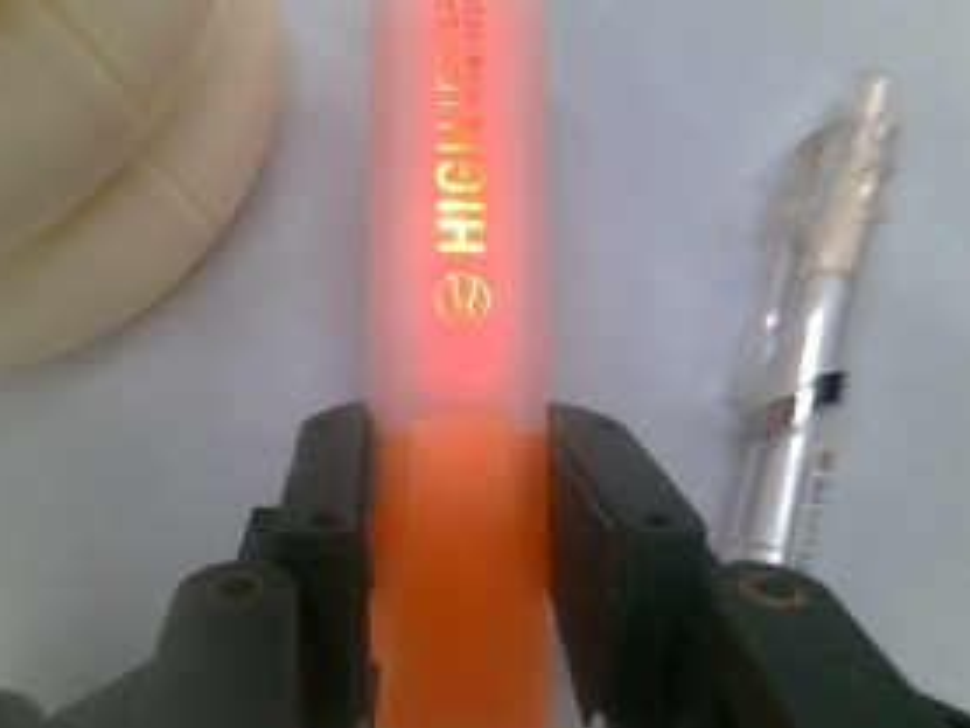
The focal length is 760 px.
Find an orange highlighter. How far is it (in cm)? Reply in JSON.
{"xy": [456, 607], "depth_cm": 7.9}
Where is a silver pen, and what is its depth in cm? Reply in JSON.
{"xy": [824, 215], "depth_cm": 12.1}
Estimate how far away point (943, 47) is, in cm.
13.2
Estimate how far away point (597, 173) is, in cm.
13.2
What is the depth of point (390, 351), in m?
0.085
